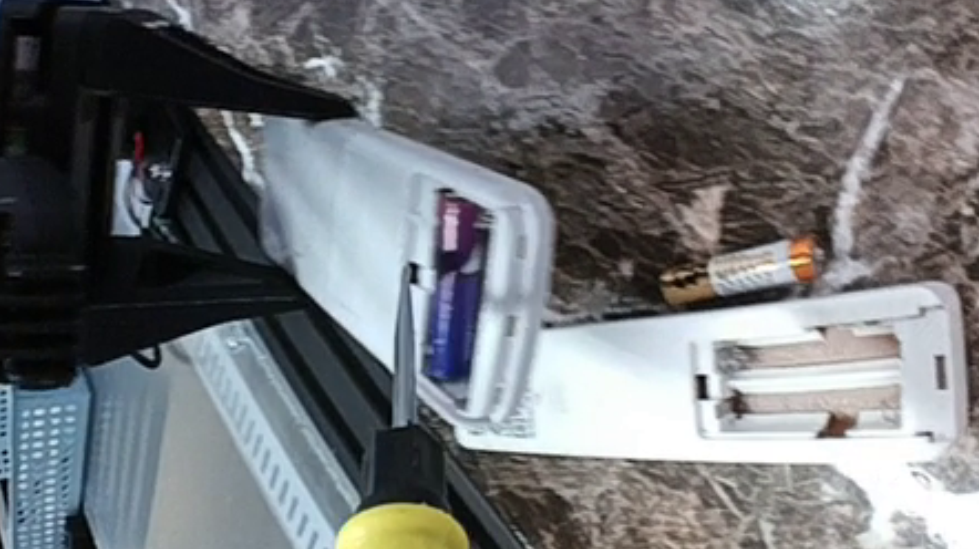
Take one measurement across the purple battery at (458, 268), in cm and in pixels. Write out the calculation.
Physical size ~ 4.2 cm
Edges: (449, 382), (465, 199)
Size in pixels = sqrt((465 - 449)**2 + (382 - 199)**2) = 184 px
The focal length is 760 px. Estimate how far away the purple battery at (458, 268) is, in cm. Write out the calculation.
Distance from the camera = focal length * physical size / size in pixels = 760 * 4.2 / 184 = 17.3 cm
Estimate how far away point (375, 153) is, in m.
0.186
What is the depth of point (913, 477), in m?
0.138
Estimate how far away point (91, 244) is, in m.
0.222
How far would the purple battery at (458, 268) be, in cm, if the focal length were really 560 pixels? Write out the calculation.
Distance from the camera = focal length * physical size / size in pixels = 560 * 4.2 / 184 = 12.8 cm
